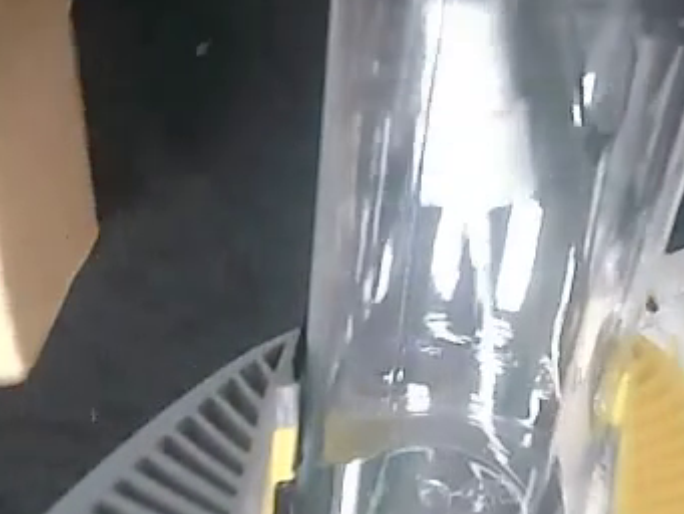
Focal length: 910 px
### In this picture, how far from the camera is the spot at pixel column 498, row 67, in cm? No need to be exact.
11 centimeters

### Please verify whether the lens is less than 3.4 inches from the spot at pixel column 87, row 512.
no

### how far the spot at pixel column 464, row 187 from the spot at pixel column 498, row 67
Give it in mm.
17 millimeters

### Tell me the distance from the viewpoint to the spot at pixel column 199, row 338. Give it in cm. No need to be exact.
22 centimeters

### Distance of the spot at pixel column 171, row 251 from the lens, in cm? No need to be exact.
22 centimeters

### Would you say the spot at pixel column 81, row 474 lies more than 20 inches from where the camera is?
no

